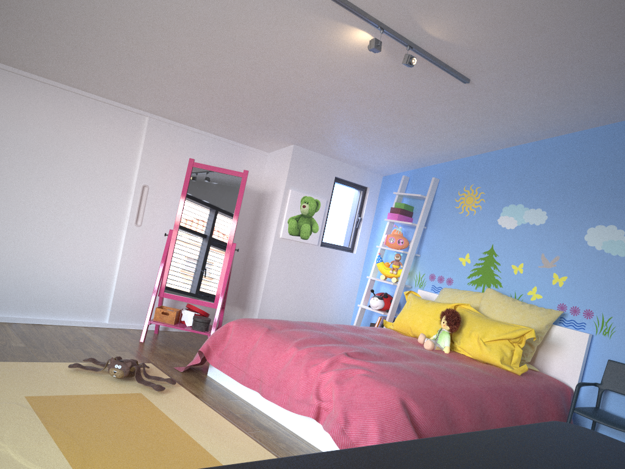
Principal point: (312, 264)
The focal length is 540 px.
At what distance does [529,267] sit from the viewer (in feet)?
14.1

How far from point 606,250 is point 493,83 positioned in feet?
4.88

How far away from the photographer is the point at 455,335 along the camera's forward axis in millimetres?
3976

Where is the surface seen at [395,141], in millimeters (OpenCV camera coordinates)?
(705, -1042, 4608)

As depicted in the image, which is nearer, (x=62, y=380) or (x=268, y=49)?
(x=62, y=380)

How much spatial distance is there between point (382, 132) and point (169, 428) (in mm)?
2884

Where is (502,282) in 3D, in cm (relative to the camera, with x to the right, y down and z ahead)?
(157, 15, 447)

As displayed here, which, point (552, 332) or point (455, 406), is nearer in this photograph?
point (455, 406)

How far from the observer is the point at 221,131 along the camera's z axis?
4.61m

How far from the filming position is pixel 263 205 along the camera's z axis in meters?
5.04

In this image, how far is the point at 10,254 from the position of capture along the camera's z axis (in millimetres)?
3869

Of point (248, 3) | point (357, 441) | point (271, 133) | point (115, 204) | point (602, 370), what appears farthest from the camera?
point (271, 133)

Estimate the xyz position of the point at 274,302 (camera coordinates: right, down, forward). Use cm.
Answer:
(-35, 35, 498)

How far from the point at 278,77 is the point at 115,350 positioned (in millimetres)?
2177

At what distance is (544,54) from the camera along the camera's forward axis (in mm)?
3092

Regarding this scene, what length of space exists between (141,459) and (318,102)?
2703 mm

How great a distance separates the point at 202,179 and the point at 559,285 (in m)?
2.91

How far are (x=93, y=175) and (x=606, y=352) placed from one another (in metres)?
3.99

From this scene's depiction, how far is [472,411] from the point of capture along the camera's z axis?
9.55ft

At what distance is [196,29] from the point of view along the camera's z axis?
3049 mm

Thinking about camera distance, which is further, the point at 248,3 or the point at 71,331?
the point at 71,331

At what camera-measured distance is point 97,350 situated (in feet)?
12.1

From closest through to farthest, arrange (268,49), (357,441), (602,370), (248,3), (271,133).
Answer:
(357,441)
(248,3)
(268,49)
(602,370)
(271,133)
